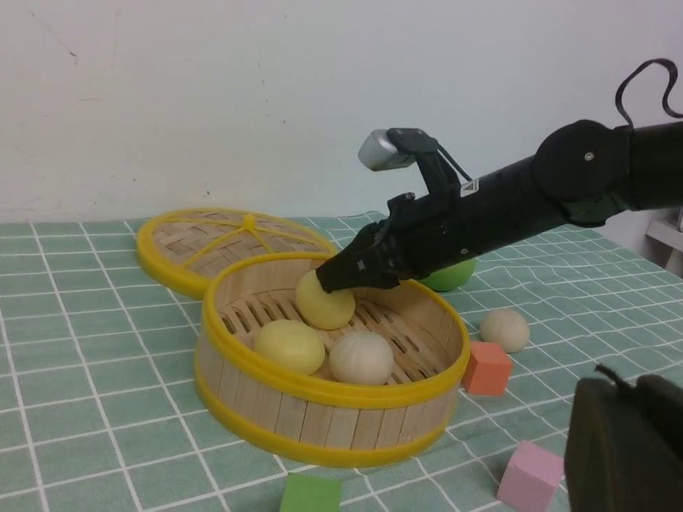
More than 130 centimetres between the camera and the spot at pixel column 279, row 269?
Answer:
no
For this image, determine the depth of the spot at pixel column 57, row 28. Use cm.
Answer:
65.3 centimetres
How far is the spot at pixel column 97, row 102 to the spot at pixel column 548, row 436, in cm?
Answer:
56.1 centimetres
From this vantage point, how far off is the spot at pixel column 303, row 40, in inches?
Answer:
30.6 inches
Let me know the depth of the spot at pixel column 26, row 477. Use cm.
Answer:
39.1 centimetres
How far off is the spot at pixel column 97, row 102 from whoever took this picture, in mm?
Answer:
702 millimetres
